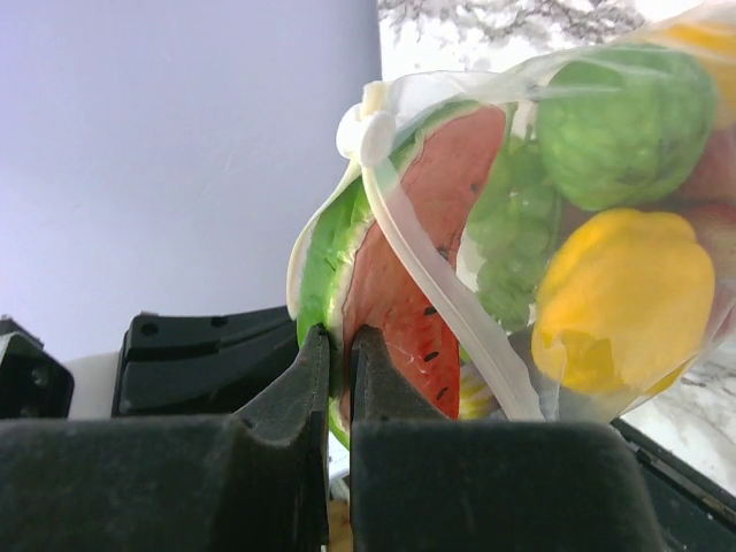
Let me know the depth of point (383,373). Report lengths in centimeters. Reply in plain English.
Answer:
The distance from the camera to point (383,373) is 10.0 centimeters.
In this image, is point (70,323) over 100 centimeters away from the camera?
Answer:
no
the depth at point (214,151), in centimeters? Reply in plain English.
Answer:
The z-distance from the camera to point (214,151) is 58.3 centimeters.
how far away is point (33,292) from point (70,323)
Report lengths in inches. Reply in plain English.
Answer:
A string stretched from point (70,323) to point (33,292) would measure 2.3 inches.
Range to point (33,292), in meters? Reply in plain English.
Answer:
Point (33,292) is at a depth of 0.548 meters.
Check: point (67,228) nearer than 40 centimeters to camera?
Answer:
no
